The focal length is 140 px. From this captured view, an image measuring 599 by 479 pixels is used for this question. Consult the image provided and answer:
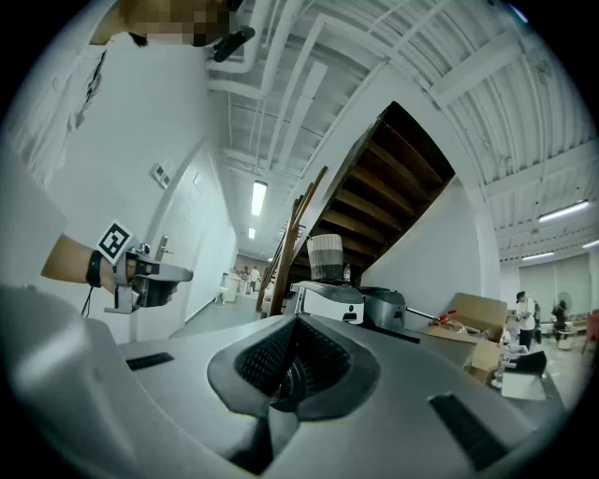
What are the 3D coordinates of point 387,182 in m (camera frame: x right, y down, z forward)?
(0.980, -0.668, 1.357)

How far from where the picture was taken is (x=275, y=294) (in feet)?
6.132

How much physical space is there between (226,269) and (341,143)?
4.067 meters

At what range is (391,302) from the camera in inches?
49.40

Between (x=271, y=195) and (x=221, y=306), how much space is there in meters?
2.838

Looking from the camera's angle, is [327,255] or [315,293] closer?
[315,293]

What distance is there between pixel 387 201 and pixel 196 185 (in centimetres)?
212.3

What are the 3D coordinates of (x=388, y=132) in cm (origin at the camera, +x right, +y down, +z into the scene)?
(80.2, -98.9, 94.1)

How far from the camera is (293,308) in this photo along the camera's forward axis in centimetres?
122.3

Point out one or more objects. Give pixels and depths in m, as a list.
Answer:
- woven basket (325,256): 1.277 m
- dark machine (385,304): 1.255 m

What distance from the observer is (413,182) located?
1.248 meters

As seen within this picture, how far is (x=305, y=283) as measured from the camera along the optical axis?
1245 millimetres

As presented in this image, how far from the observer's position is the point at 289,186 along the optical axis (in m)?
2.294

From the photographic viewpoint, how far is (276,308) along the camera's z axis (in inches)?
71.73

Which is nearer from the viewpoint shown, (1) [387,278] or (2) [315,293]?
(2) [315,293]

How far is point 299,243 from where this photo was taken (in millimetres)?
1879

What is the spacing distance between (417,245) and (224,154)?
2773 millimetres

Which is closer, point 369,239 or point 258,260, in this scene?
point 369,239
